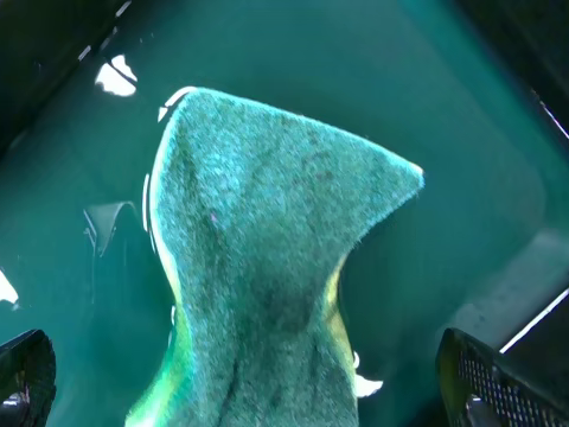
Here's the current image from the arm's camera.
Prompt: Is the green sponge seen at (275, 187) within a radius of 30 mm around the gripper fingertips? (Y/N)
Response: N

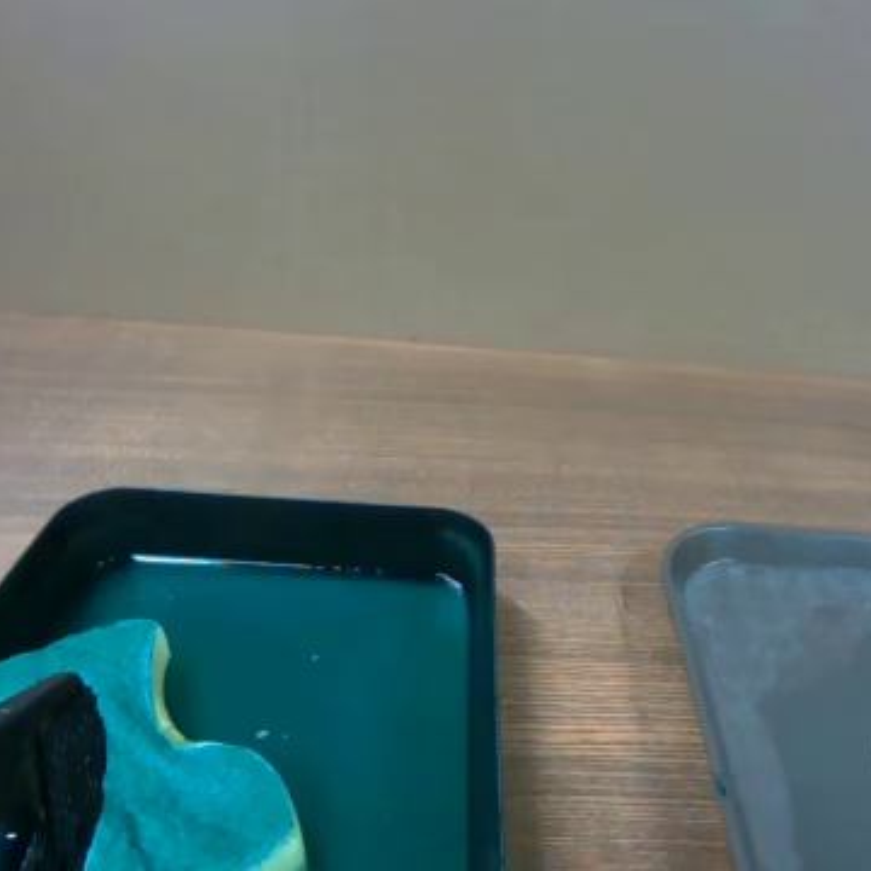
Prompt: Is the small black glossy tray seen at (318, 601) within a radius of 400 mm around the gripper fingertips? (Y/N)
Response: Y

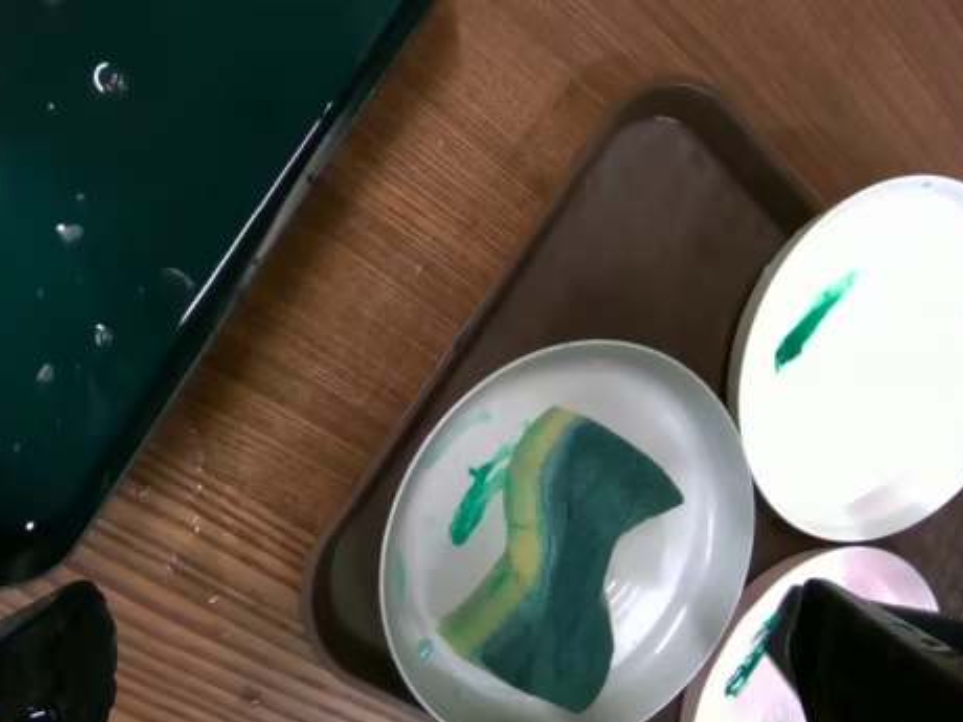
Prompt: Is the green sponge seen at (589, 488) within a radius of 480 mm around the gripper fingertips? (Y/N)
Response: Y

